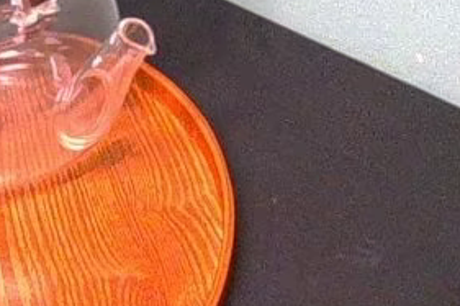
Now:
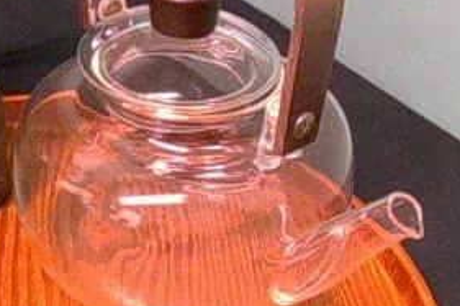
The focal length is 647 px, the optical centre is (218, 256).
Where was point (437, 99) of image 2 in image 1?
out of view
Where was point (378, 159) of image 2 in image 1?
[175, 35]
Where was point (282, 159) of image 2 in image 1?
[37, 14]
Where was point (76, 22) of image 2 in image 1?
out of view
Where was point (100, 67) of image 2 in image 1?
out of view
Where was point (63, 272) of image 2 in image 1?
out of view
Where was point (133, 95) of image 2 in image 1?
out of view
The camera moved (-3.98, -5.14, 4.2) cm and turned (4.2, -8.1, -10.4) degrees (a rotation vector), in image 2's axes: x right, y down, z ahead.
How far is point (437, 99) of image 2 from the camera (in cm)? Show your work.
In image 1: out of view, so can't triangulate
Depth ~ 40.7 cm
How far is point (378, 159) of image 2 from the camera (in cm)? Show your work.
In image 1: (175, 35)
Lens distortion: small
Without the rotation = (175, 35) rotated by (-4.2, 8.1, 10.4) degrees = (302, 90)
Shift in x = 302 - 378 = -76 px
Pixels from centre = 302 - 218 = 84 px
Depth = (focal length * move right - pixels from centre * move ahead) / shift = (647 * (-3.98) - 84 * 4.2) / (-76) = (-2575.06 - 352.8) / (-76) = -2927.86 / (-76) = 38.5 cm
